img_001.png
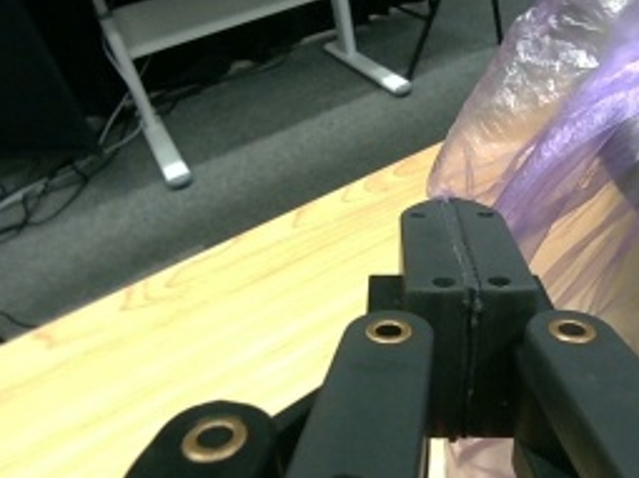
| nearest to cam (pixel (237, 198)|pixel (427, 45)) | pixel (237, 198) |
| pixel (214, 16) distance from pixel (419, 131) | 0.8 m |
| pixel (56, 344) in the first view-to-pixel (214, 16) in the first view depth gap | 1.4 m |
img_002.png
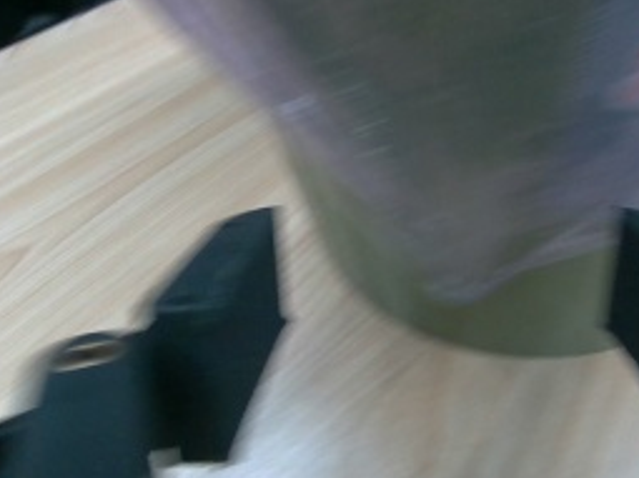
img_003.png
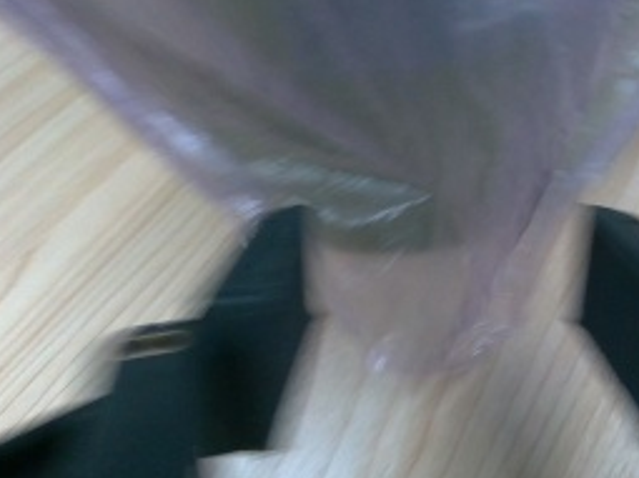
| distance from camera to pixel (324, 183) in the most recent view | 0.2 m |
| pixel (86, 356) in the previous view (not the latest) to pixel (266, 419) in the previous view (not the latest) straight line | 0.1 m |
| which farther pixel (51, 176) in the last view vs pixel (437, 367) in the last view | pixel (51, 176) in the last view |
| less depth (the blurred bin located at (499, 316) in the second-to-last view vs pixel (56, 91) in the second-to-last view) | the blurred bin located at (499, 316) in the second-to-last view |
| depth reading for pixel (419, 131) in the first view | 1.6 m |
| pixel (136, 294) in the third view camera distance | 0.2 m |
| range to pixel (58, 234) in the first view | 1.6 m |
